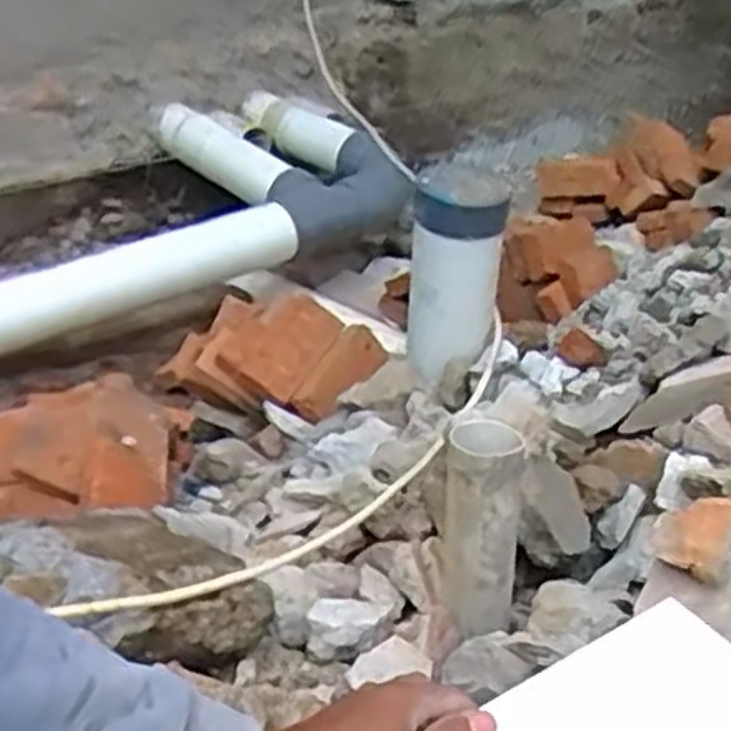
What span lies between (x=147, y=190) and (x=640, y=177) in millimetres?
1287

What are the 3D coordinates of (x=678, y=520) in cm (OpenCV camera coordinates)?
(25.1, 12.3, 79.3)

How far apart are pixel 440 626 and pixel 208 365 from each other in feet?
3.399

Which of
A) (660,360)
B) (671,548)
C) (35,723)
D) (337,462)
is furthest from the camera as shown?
(337,462)

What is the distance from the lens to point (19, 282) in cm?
267.6

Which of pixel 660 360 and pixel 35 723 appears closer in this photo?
pixel 35 723

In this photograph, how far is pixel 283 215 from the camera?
229.8cm

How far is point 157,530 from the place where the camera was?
92.8 centimetres

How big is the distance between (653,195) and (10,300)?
1595 millimetres

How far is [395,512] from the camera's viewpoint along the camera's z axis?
3.508ft

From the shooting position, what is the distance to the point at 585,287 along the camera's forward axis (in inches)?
79.03

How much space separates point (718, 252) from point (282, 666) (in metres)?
0.933

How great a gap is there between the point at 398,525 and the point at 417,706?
49.6cm

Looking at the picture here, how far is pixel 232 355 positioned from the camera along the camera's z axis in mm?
1811

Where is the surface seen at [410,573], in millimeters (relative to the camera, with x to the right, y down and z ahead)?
(43, 201, 973)

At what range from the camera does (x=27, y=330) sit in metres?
2.528

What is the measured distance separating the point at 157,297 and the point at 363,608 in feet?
5.721

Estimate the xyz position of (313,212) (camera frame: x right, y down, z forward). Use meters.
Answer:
(-0.109, -0.340, 2.464)

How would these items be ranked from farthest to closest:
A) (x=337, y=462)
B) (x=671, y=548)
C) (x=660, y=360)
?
(x=337, y=462), (x=660, y=360), (x=671, y=548)

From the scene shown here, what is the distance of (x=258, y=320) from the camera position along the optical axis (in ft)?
6.199

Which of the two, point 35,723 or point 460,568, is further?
point 460,568

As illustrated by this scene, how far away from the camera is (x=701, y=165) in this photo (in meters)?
2.628
